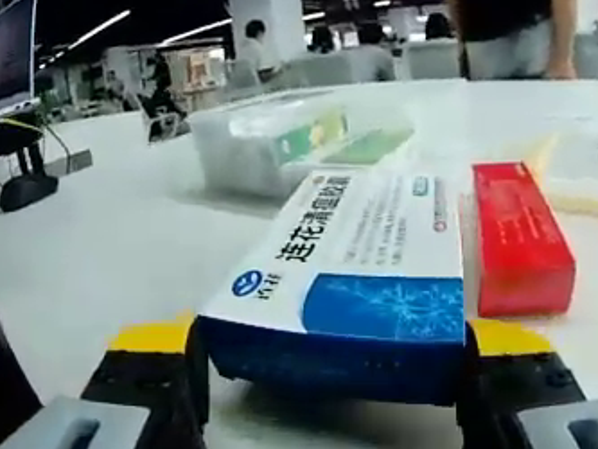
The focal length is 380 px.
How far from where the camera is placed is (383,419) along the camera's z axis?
0.382 ft

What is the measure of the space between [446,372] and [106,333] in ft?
0.539

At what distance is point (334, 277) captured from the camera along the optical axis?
0.122m

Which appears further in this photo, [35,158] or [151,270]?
[35,158]

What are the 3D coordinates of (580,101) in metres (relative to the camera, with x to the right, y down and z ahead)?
(0.514, -0.200, 0.523)

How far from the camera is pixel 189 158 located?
1.730 ft

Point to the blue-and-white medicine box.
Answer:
[347,277]

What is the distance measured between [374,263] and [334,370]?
0.132 ft

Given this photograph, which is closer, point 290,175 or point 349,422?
point 349,422

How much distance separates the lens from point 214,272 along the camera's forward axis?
226 millimetres

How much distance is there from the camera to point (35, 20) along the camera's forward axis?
55.1 centimetres

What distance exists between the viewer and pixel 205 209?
0.327 metres

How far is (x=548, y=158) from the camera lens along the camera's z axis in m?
0.258

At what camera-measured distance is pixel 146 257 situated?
25.4 centimetres

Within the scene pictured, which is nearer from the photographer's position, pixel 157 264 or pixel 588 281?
pixel 588 281

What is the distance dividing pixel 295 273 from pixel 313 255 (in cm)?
1.1

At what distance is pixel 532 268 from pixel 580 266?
62mm

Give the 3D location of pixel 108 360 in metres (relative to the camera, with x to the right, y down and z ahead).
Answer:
(-0.047, 0.036, 0.083)
